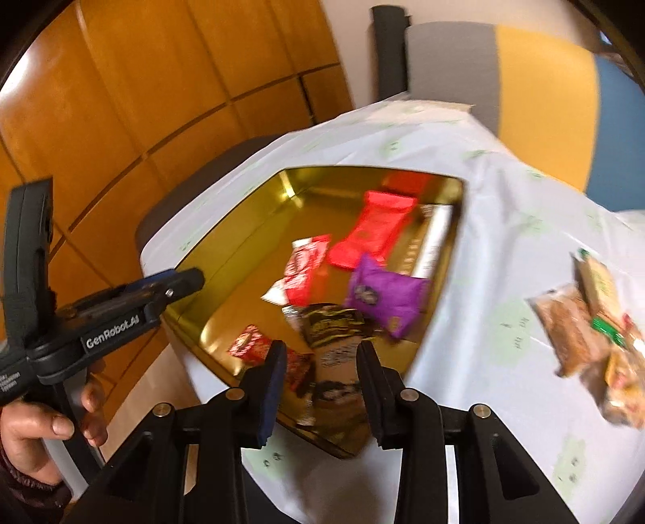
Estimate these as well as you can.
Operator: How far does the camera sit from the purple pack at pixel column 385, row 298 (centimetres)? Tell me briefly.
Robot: 17.4 cm, roughly.
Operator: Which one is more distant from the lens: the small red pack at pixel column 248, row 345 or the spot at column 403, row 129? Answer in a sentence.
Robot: The spot at column 403, row 129 sits farther back.
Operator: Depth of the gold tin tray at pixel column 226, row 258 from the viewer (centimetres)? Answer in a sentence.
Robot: The camera is 32.6 cm from the gold tin tray at pixel column 226, row 258.
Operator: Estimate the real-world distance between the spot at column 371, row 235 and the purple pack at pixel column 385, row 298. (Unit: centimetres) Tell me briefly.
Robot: roughly 9.2 cm
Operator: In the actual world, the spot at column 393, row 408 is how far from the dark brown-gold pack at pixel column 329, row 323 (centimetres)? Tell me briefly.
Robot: About 11.1 cm, straight-line.
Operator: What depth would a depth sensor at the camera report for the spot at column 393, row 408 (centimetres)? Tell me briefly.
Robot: Roughly 7.5 cm from the viewpoint.
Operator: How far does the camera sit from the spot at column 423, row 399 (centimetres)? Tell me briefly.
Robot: Close to 7.5 cm.
